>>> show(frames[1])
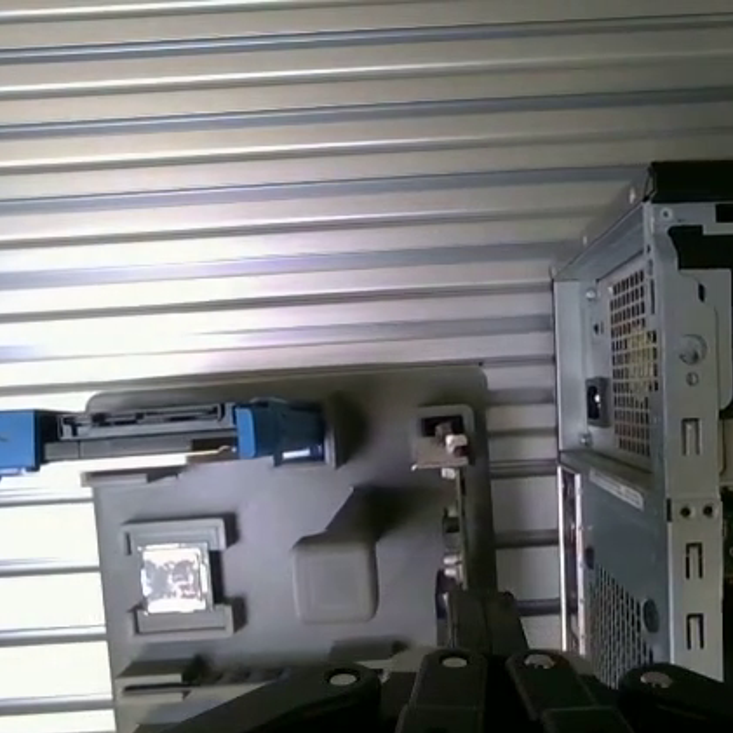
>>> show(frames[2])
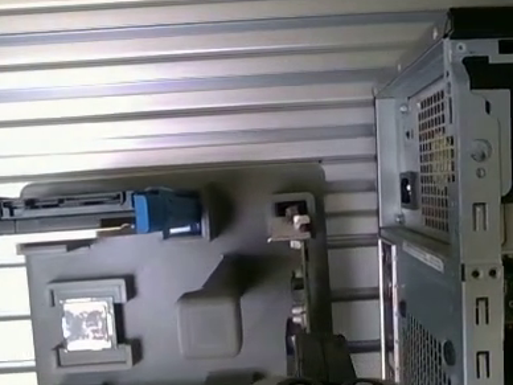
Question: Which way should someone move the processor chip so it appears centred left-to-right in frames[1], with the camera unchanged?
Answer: Right.

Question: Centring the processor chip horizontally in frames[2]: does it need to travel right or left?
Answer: Right.

